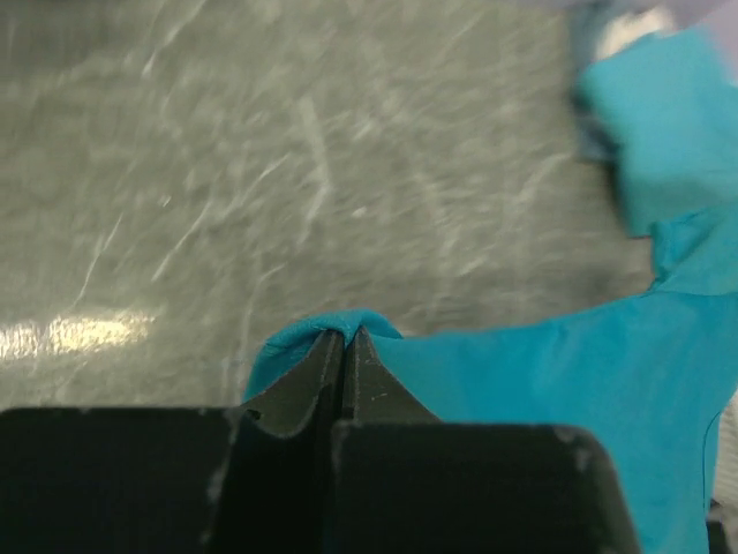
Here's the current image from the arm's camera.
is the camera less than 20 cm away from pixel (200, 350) No.
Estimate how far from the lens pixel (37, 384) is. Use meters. Maybe 0.313 m.
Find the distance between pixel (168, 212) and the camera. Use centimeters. It's roughly 37.1 cm from the lens.
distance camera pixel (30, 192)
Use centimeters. It's roughly 33.2 cm from the lens.
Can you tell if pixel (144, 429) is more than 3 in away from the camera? No.
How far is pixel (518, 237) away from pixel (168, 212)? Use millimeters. roughly 379 mm
